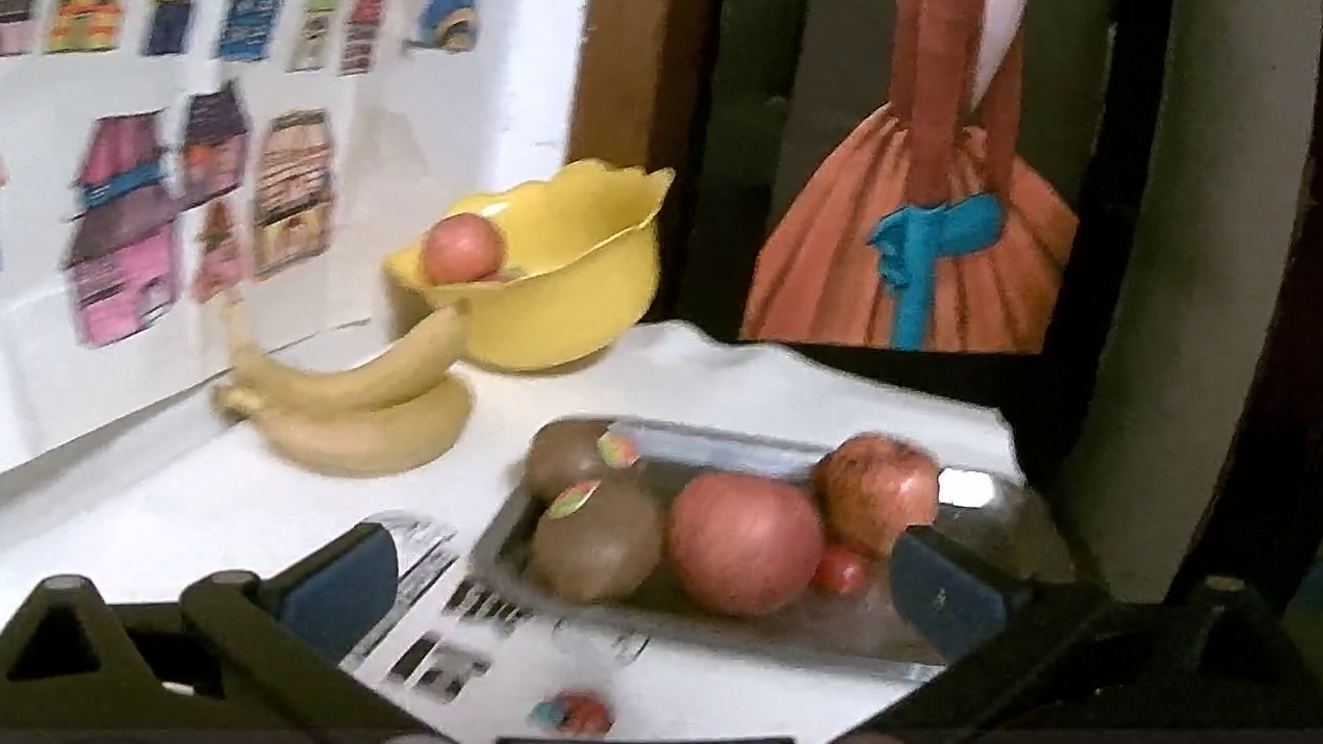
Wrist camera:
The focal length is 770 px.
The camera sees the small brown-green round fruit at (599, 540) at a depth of 321 millimeters.
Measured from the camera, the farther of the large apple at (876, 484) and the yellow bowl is the yellow bowl.
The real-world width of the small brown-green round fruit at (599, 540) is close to 57 millimeters.
